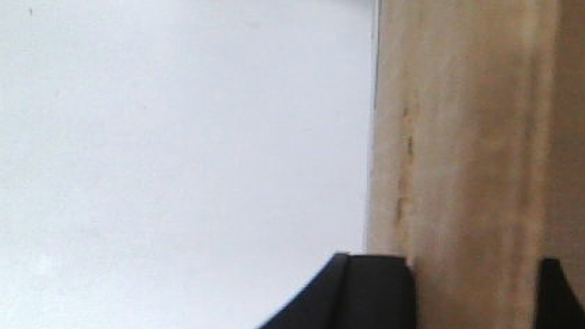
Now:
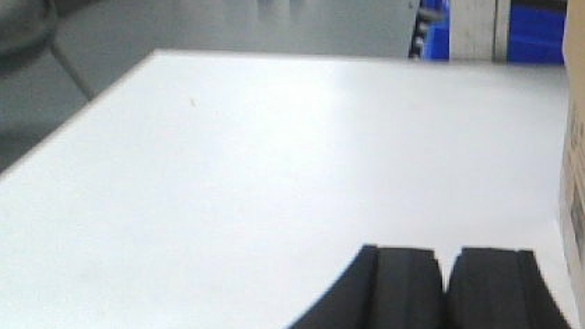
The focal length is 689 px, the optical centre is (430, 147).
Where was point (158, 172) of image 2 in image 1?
[13, 100]
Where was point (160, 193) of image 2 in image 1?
[20, 125]
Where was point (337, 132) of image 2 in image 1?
[182, 52]
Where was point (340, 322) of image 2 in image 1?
on the gripper
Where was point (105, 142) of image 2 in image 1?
out of view
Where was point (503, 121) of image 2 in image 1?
[333, 43]
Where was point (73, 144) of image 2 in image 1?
out of view
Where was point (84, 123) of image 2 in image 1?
out of view
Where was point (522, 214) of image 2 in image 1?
[345, 148]
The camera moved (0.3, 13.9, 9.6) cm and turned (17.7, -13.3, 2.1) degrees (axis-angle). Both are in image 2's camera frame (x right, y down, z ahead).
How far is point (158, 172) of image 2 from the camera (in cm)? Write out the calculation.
Same point in image 1: (13, 100)
Lens distortion: small
With the camera's turn undone = (13, 100) rotated by (-17.7, 13.3, -2.1) degrees = (203, 322)
Parallax in y = 322 − 172 = 150 px
Pixels from centre = 322 − 147 = 175 px
Depth = (focal length × move down − pixels from centre × move ahead) ÷ parallax = (689 × 13.9 − 175 × 9.6) ÷ 150 = (9577.1 − 1680) ÷ 150 = 7897.1 ÷ 150 = 52.6 cm
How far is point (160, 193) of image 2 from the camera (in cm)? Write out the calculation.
Same point in image 1: (20, 125)
Lens distortion: small
With the camera's turn undone = (20, 125) rotated by (-17.7, 13.3, -2.1) degrees = (206, 346)
Parallax in y = 346 − 193 = 153 px
Pixels from centre = 346 − 147 = 199 px
Depth = (focal length × move down − pixels from centre × move ahead) ÷ parallax = (689 × 13.9 − 199 × 9.6) ÷ 153 = (9577.1 − 1910.4) ÷ 153 = 7666.7 ÷ 153 = 50.1 cm
